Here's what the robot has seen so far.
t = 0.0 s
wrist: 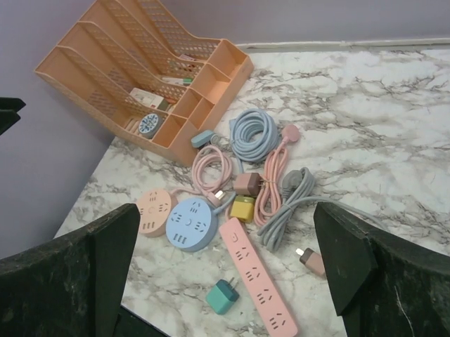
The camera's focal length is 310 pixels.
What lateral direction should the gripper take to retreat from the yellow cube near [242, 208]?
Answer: left
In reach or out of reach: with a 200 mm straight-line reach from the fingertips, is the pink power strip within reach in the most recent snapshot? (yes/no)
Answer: no
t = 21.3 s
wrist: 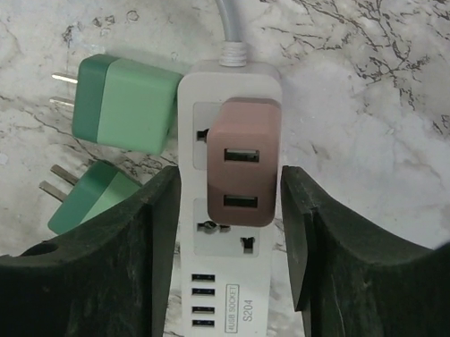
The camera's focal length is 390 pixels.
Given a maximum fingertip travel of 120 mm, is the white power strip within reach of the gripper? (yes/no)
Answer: yes
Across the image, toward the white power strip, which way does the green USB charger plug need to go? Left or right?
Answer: right
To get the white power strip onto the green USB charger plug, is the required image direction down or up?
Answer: up
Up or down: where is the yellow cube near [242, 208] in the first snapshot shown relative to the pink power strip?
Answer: up
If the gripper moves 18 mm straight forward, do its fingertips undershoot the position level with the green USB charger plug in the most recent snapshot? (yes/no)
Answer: yes
